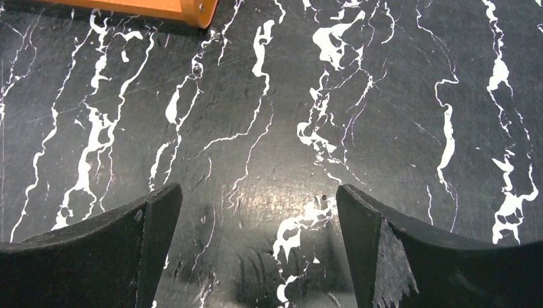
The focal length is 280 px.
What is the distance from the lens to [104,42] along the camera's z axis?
0.228 meters

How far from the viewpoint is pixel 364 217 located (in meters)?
0.103

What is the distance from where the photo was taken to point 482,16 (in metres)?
0.219

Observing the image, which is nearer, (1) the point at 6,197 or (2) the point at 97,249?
(2) the point at 97,249

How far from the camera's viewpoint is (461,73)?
0.674 ft

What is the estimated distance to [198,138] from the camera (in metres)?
0.200

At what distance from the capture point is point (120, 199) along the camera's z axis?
0.190m

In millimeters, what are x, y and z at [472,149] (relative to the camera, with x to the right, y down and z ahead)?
(138, -3, 189)

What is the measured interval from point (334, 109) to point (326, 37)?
62 millimetres

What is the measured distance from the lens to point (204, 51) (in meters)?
0.221

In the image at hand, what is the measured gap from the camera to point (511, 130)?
0.628ft

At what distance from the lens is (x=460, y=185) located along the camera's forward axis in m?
0.182

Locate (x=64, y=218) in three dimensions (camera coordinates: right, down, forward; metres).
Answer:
(-0.142, 0.044, 0.188)

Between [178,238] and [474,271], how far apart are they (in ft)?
0.547

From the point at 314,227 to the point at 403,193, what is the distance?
0.064 metres

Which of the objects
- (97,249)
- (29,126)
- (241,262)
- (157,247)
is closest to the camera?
(97,249)

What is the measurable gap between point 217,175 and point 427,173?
143mm

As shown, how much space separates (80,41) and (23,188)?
12.4cm

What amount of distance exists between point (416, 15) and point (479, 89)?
77mm

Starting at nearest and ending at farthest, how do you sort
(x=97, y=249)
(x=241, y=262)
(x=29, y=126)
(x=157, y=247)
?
(x=97, y=249), (x=157, y=247), (x=241, y=262), (x=29, y=126)

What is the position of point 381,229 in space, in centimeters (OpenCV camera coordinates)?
(3.5, 2.4, 8.8)

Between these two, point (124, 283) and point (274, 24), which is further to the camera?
point (274, 24)

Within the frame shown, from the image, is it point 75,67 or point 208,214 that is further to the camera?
point 75,67
